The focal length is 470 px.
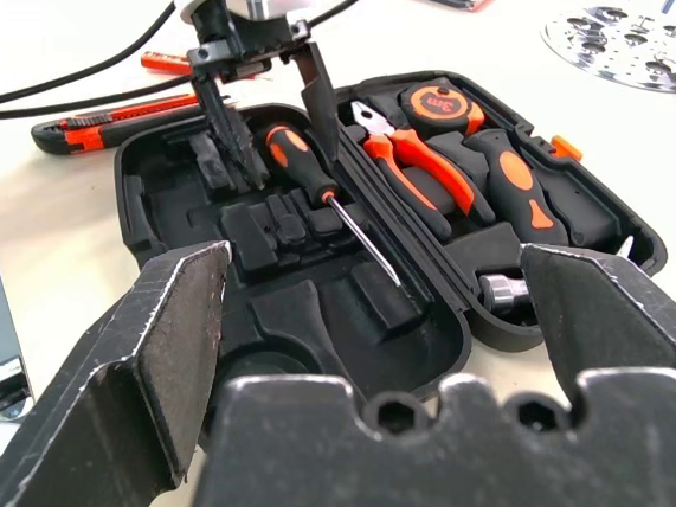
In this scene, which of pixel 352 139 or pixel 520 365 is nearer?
pixel 520 365

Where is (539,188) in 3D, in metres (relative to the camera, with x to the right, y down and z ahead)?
(0.133, -0.043, 0.307)

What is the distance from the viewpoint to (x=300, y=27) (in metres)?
0.279

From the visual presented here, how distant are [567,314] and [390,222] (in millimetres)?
197

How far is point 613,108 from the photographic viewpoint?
43.7 centimetres

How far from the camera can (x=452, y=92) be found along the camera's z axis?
37.8cm

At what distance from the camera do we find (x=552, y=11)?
0.579 metres

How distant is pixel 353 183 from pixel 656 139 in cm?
29.3

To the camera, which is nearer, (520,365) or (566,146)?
(520,365)

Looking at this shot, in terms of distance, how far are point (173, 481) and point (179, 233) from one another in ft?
0.772

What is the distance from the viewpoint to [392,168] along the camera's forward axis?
309 mm

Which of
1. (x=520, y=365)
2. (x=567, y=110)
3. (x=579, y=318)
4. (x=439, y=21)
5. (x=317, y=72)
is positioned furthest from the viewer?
(x=439, y=21)

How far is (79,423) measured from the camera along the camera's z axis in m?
0.057

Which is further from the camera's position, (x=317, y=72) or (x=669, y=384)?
(x=317, y=72)

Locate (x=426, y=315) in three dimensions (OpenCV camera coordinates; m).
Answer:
(0.047, 0.033, 0.250)

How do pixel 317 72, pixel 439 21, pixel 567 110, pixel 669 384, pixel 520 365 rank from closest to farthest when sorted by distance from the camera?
pixel 669 384
pixel 520 365
pixel 317 72
pixel 567 110
pixel 439 21

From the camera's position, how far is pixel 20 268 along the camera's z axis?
0.909ft

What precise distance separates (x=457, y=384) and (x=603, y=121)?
45.1cm

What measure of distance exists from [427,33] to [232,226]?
0.375 m

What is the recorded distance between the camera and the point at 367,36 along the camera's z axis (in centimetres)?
50.6

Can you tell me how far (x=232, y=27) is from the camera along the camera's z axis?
256 mm

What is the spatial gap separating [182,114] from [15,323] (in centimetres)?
19.4

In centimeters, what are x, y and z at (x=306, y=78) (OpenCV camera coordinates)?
(-2.1, -11.5, 30.5)
